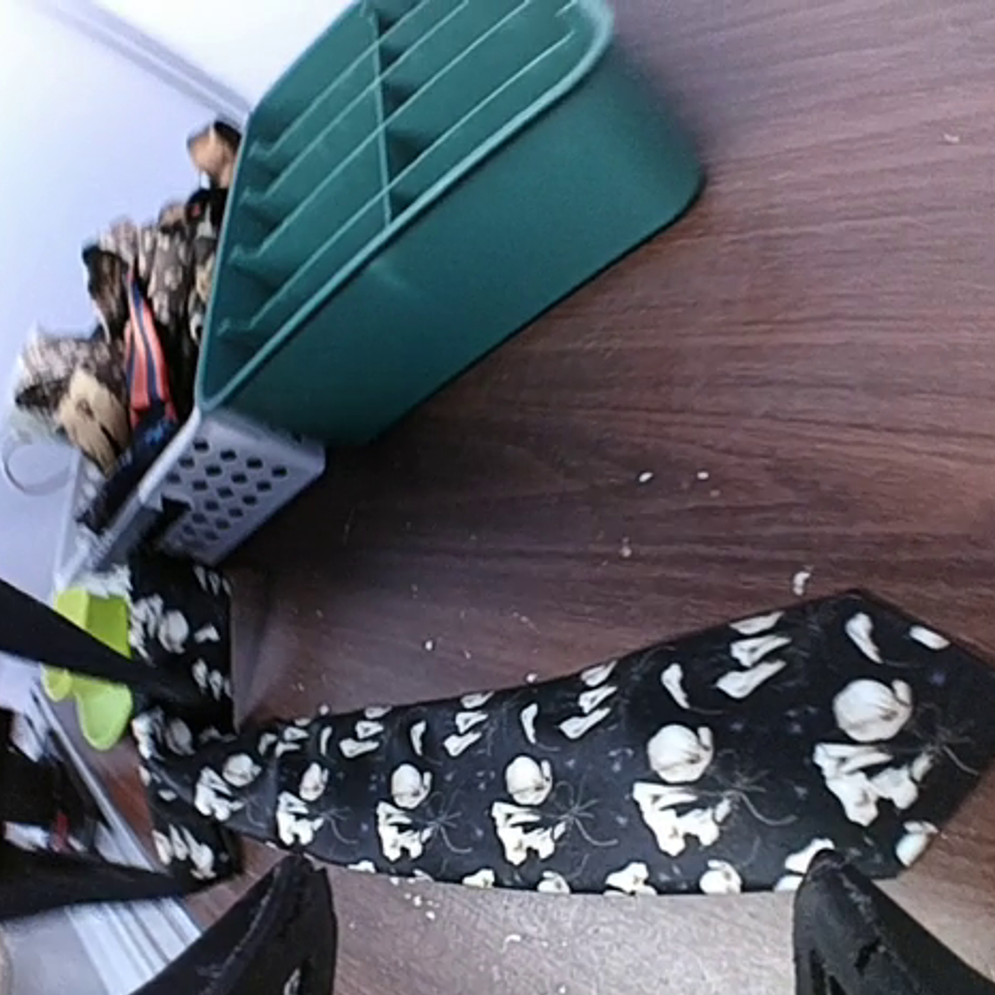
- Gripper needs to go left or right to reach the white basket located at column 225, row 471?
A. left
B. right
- A
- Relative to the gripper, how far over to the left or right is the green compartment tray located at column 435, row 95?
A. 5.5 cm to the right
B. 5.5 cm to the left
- B
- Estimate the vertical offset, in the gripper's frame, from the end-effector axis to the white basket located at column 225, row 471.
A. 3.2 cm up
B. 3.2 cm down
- B
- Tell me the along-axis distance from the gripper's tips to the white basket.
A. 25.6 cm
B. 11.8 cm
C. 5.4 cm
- A
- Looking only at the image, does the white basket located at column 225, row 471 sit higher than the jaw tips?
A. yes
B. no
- A
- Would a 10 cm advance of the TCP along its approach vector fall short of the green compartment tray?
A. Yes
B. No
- A
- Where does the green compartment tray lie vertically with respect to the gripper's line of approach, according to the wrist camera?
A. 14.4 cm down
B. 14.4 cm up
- B
